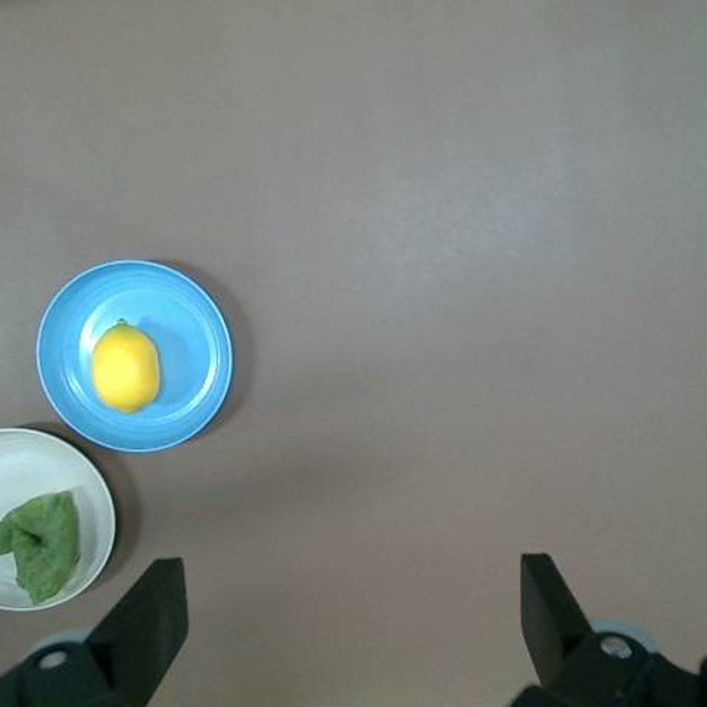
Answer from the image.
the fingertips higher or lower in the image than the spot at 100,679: Higher
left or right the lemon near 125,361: Left
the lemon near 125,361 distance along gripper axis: 0.381 m
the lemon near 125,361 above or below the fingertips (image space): Above
